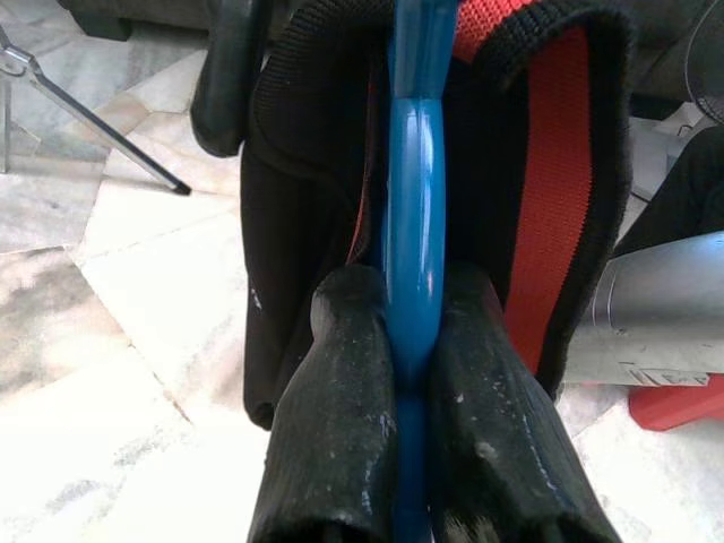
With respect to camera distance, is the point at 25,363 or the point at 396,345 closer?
the point at 396,345

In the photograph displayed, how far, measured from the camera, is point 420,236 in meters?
0.067

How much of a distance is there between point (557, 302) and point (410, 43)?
0.067 metres

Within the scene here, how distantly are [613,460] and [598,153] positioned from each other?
34.26 inches

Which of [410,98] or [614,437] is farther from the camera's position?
[614,437]

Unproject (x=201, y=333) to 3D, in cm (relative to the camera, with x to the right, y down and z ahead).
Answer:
(-30.0, 11.8, 84.3)

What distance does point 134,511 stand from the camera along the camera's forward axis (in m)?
0.691

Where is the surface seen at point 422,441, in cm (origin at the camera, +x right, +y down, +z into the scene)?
(0.9, 2.5, 6.7)

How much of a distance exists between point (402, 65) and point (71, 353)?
918 millimetres

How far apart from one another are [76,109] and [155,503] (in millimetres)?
690

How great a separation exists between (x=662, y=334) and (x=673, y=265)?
0.141ft

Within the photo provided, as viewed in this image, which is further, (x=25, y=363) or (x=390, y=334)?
(x=25, y=363)

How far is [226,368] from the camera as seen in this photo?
81.6cm

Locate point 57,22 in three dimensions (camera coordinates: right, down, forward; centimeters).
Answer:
(-85.9, -69.2, 127.9)

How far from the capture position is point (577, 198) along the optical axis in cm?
9.0

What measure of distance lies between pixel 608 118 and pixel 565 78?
0.011m

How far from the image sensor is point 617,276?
308mm

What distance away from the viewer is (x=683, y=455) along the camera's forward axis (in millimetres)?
792

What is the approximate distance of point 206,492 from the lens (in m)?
0.718

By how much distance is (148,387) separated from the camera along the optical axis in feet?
2.565

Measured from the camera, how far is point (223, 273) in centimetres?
91.1
